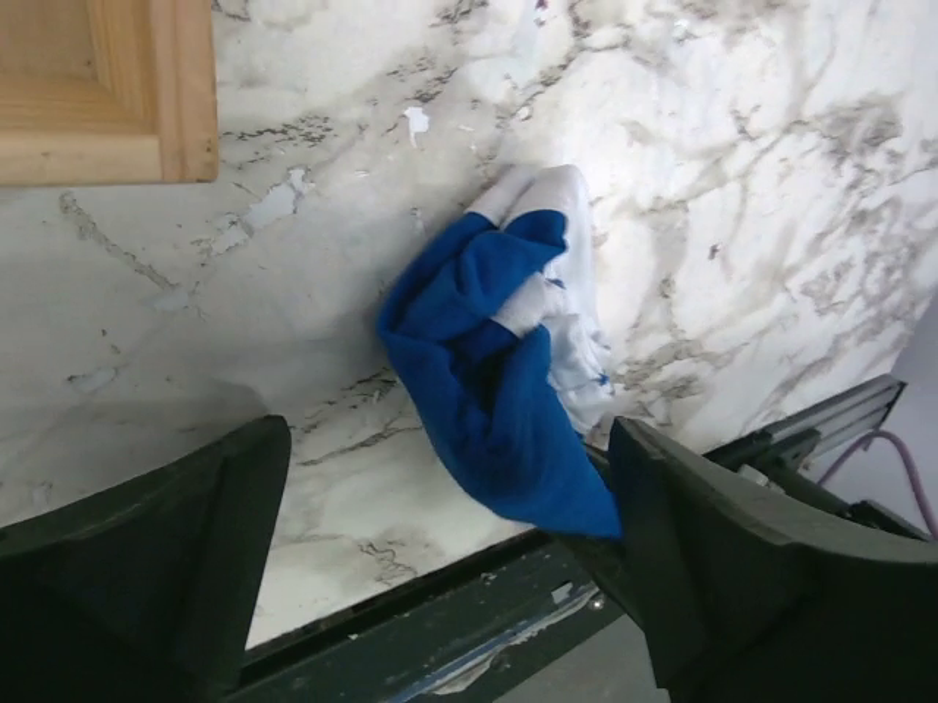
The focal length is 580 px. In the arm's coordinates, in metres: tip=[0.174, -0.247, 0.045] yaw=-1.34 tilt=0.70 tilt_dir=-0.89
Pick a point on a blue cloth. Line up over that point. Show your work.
Blue cloth: pixel (493, 416)
Spot straight below the gripper: (447, 431)
Gap right in the image ~ 0.012 m
Gap up in the image ~ 0.001 m
Image right, in the arm's axes = (cos(yaw), sin(yaw)) = (cos(-1.34), sin(-1.34)) = (0.229, -0.973)
Image up, in the arm's axes = (-sin(yaw), cos(yaw)) = (0.973, 0.229)
Move = gap right * image right + gap up * image up = 0.012 * (0.229, -0.973) + 0.001 * (0.973, 0.229) = (0.004, -0.011) m
New position = tip + move = (0.174, -0.247) + (0.004, -0.011) = (0.178, -0.258) m
Distance to move = sqrt(0.004**2 + (-0.011)**2) = 0.012 m
Lined up before moving (within 0.02 m)? 0.012 < 0.02, so yes
